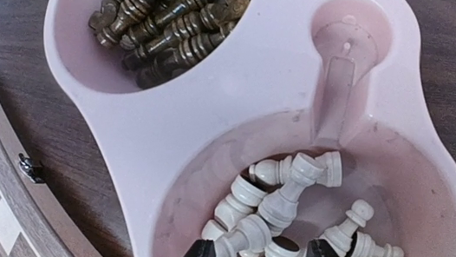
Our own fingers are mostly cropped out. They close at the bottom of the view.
<question>Up-down offset from the TCP line to the pink double bowl located at [314, 74], per the wrist camera?</question>
<answer>It's 5.2 centimetres up.</answer>
<question>What's the along-axis gap between the gripper tips and the pink double bowl located at [314, 74]?</question>
<answer>3.9 centimetres more.</answer>
<question>Where does the pink double bowl located at [314, 74] sit, left or right, with respect to the gripper?</question>
<answer>Right for the pink double bowl located at [314, 74].</answer>
